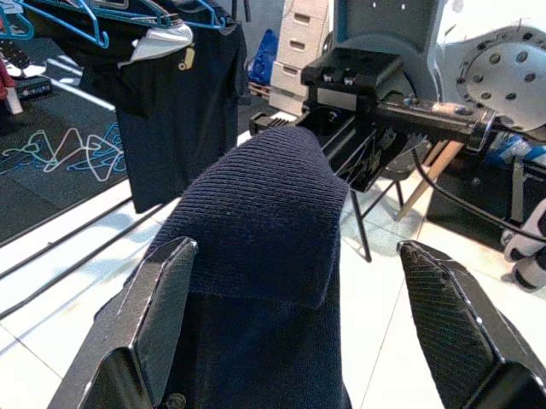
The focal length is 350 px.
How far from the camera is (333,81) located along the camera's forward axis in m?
0.158

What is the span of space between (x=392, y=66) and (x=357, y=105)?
0.023 m

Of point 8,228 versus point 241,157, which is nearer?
point 241,157

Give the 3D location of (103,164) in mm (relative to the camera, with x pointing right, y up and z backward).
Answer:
(-673, 154, -1344)

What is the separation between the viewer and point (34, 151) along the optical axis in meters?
1.330

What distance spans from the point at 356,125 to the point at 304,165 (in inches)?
1.96

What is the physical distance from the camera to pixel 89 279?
0.978m

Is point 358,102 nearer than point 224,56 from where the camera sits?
Yes

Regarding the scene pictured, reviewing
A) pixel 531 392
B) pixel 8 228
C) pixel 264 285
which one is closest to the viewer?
pixel 531 392

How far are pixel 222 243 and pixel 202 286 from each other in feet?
0.058

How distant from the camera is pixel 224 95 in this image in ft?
3.231

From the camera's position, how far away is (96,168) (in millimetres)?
1315

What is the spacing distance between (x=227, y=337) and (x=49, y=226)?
1170mm

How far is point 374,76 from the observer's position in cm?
14.9

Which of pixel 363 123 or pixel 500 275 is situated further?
pixel 500 275

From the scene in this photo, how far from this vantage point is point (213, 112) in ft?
3.258

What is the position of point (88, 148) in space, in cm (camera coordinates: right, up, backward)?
(-76.7, 22.4, -140.4)

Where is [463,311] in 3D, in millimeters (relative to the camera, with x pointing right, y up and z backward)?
(41, -24, -75)

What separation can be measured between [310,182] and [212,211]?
36mm

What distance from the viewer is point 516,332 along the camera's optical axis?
0.227ft

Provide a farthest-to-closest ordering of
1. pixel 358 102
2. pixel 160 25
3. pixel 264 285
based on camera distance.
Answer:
pixel 160 25 > pixel 358 102 > pixel 264 285

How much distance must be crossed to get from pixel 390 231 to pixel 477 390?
1.352 metres

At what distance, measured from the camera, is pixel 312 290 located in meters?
0.118
